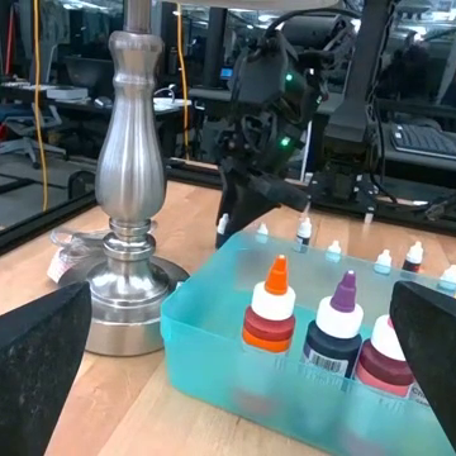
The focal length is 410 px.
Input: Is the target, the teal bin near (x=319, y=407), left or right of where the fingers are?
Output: right
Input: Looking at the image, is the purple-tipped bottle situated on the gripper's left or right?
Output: right
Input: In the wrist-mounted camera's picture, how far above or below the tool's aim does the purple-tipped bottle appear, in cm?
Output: down by 9.4
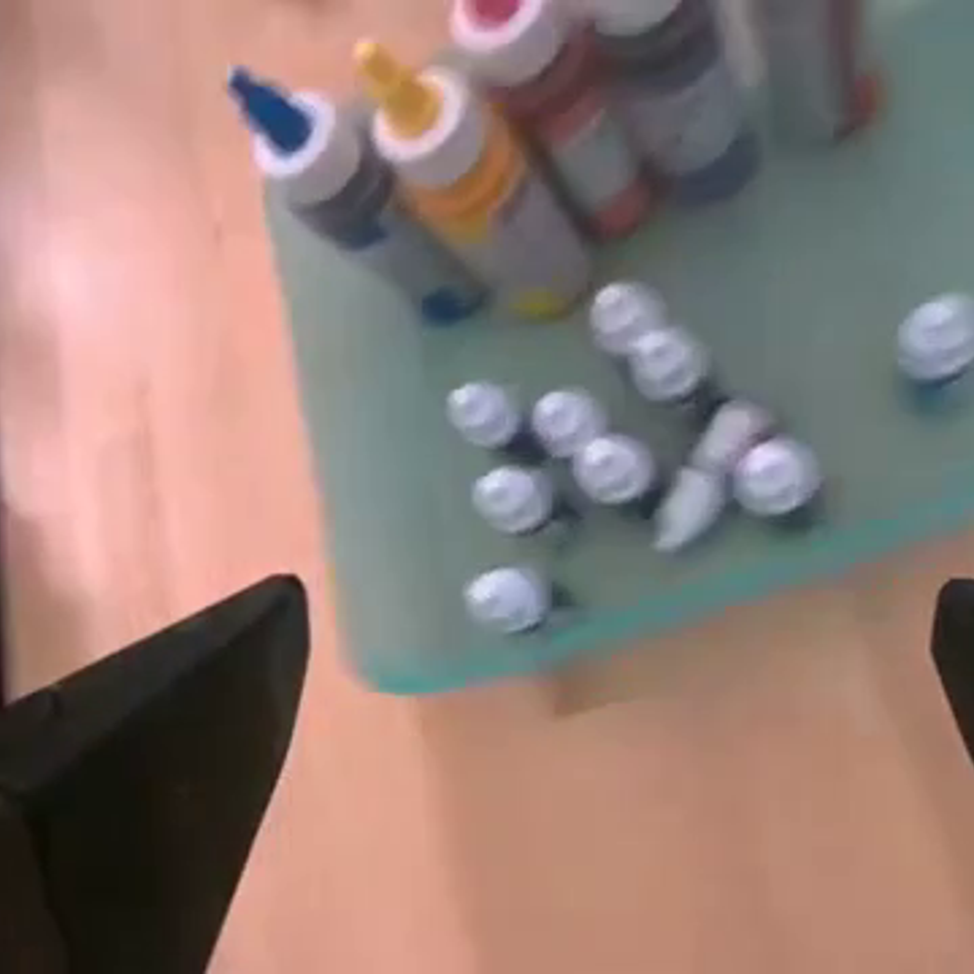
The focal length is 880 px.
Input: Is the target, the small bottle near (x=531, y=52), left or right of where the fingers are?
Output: left
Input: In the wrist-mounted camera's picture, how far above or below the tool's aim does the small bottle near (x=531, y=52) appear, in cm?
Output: up by 8.2
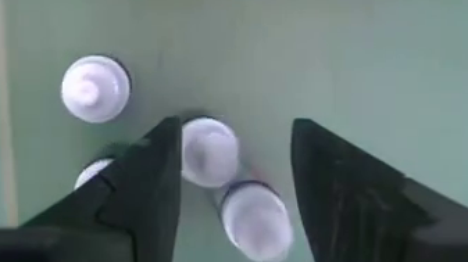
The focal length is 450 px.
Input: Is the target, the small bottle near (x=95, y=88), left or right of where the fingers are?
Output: left
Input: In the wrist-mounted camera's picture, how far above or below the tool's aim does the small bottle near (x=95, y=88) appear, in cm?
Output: up by 1.7
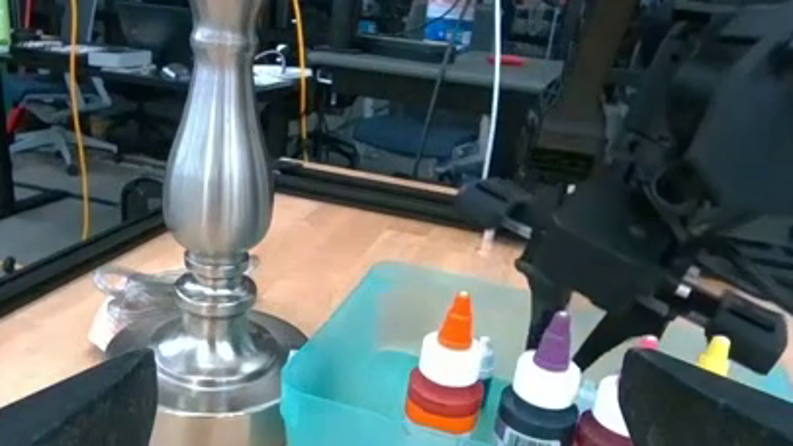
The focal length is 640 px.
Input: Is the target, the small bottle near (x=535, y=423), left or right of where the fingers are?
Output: right
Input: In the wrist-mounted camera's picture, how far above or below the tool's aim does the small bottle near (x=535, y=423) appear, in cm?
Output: down by 10.6
